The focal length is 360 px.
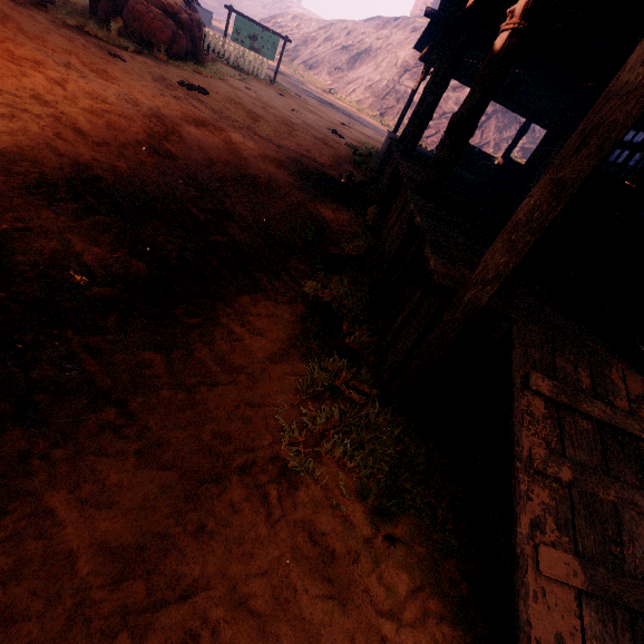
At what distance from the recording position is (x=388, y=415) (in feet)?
7.62

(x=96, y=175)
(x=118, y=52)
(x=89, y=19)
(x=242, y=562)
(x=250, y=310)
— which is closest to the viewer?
(x=242, y=562)

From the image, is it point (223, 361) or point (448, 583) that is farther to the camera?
point (223, 361)

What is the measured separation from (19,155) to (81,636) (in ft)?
12.6

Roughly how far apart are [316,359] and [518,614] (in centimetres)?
174

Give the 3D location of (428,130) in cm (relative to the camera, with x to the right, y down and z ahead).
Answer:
(1160, -2083, 3810)

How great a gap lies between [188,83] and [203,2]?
88373mm

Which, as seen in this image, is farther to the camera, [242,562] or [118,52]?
[118,52]

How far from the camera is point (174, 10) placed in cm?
1087

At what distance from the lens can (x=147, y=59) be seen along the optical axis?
9.79 meters

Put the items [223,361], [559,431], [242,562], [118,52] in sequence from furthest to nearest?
[118,52], [223,361], [559,431], [242,562]

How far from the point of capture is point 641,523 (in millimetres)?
1796

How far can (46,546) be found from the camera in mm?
1307

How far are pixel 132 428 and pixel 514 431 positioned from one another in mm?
1927

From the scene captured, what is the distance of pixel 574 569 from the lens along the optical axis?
5.09ft

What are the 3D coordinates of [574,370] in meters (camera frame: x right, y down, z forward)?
(1.56, 0.30, 2.17)

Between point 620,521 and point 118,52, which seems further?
point 118,52

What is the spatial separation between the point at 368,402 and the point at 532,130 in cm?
5026

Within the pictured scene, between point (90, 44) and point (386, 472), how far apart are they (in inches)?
444

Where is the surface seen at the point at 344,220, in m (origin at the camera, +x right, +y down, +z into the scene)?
(0.37, -1.63, 5.64)

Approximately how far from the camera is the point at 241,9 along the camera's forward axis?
76.6 m

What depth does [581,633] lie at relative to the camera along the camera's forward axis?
145 cm

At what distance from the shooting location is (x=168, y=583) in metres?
1.37
